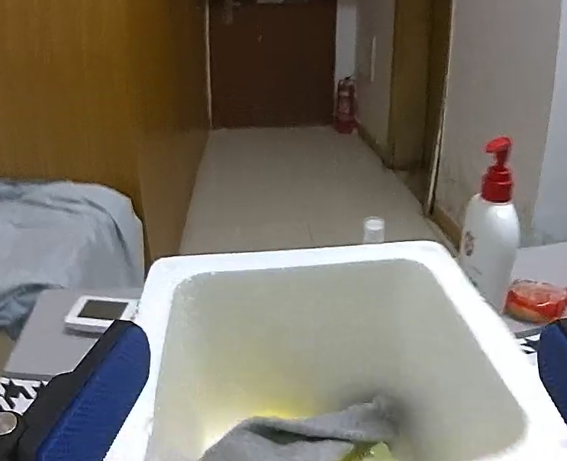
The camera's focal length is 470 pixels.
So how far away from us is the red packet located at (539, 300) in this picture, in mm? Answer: It's about 435 millimetres away.
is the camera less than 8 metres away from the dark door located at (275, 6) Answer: yes
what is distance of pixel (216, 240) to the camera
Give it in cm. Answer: Roughly 220.8 centimetres from the viewpoint.
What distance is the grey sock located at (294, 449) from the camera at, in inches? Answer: Close to 9.8 inches.
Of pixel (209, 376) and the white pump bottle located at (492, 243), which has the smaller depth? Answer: Looks like pixel (209, 376).
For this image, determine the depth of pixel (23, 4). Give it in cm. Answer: Around 109.7 centimetres.
